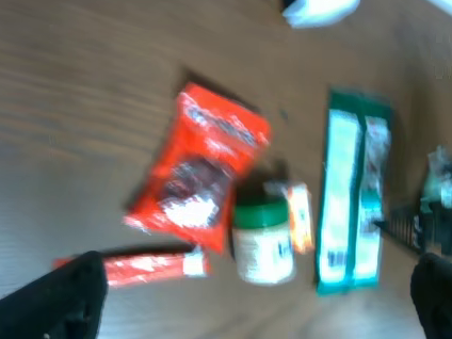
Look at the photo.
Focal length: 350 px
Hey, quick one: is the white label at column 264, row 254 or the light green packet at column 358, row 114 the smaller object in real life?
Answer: white label
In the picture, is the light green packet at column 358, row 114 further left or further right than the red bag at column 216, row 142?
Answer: right
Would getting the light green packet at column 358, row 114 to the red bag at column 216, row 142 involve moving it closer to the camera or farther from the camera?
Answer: closer
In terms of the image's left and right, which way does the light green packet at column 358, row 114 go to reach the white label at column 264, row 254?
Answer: left
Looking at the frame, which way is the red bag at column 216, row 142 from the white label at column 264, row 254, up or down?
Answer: up
